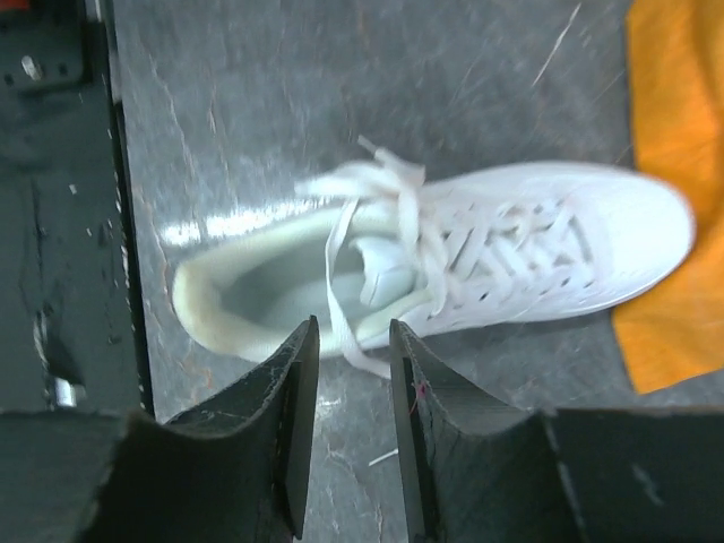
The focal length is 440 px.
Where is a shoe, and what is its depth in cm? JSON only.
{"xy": [528, 242], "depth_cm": 21.1}
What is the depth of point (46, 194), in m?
0.313
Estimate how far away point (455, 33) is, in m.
0.311
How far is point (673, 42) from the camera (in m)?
0.268
